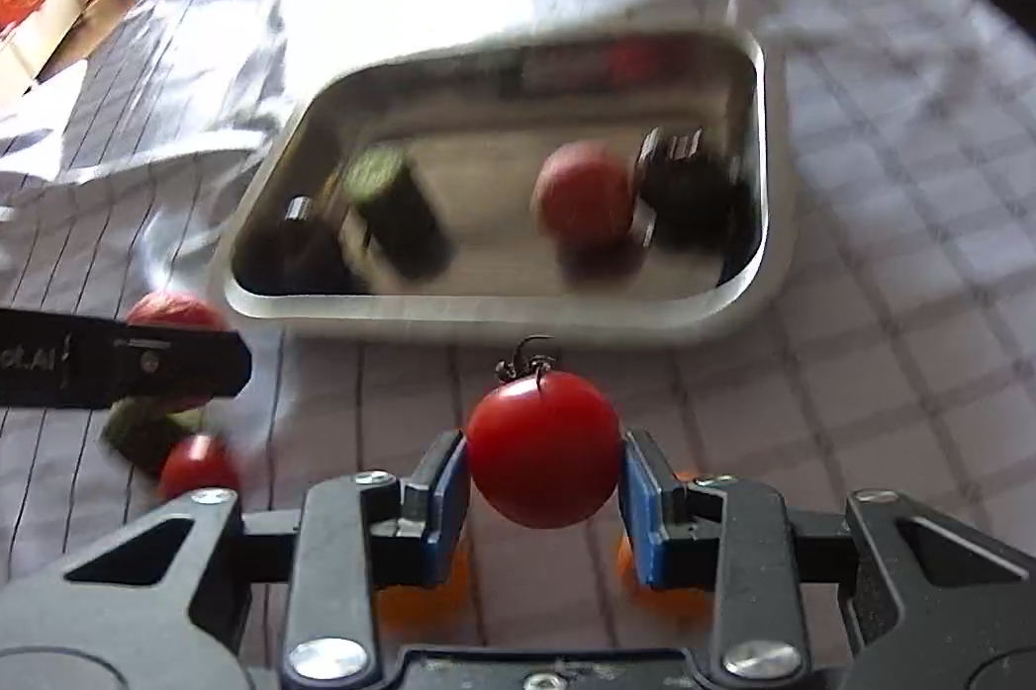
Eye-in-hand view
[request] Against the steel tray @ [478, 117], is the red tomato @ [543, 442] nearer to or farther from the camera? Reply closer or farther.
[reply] closer
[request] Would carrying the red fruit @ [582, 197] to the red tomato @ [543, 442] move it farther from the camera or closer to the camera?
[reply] closer
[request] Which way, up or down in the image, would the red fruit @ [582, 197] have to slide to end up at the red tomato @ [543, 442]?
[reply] down
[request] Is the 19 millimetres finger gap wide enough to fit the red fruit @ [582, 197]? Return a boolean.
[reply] false
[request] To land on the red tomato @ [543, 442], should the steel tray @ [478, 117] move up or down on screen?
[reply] down
